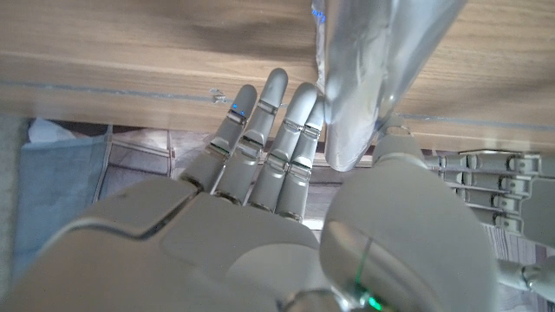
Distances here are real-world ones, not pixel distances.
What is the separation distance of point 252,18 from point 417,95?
0.674ft

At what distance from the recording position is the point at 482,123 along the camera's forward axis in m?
0.295

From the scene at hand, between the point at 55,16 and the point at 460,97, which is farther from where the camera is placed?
the point at 460,97

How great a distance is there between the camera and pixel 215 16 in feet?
0.464

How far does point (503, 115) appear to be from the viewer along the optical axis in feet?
0.846

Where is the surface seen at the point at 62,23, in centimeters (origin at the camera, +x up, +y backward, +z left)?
(11.3, -17.0, 19.2)

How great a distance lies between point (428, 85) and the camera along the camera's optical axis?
0.668 feet

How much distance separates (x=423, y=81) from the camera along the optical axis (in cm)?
19.8

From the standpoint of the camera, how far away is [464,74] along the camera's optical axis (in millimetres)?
177

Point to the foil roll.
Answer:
[368,79]

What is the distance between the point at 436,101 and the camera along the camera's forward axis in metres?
0.241

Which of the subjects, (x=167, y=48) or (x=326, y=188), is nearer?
(x=167, y=48)

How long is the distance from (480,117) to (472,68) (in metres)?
0.153

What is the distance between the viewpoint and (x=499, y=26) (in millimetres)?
124

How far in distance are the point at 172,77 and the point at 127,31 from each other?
82mm

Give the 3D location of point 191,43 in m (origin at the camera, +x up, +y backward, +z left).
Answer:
(0.101, -0.177, 0.083)

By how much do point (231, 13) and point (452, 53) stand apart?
0.173 meters
